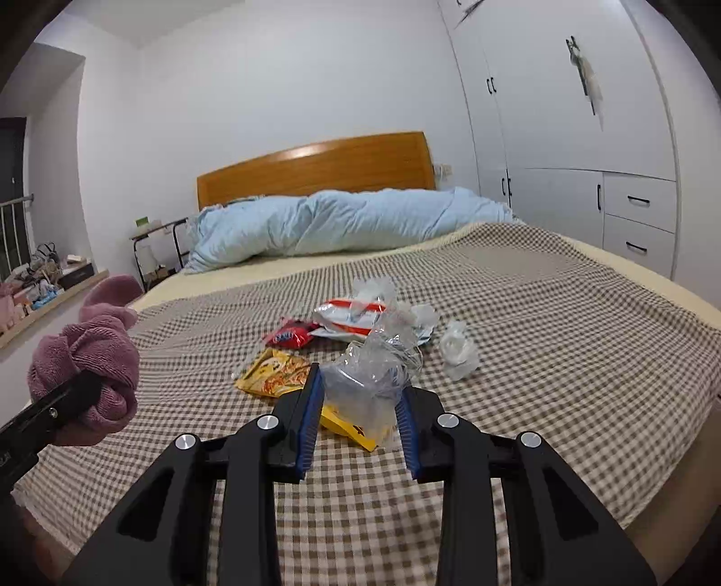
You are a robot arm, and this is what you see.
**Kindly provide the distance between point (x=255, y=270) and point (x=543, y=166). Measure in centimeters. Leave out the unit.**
162.3

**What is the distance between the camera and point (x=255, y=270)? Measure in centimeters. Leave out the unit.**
102.3

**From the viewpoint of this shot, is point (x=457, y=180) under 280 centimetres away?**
yes

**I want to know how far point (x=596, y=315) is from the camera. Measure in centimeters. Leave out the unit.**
34.0

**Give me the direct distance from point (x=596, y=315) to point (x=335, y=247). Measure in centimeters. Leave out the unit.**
81.5

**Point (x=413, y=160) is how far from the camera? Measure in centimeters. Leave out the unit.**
185.4

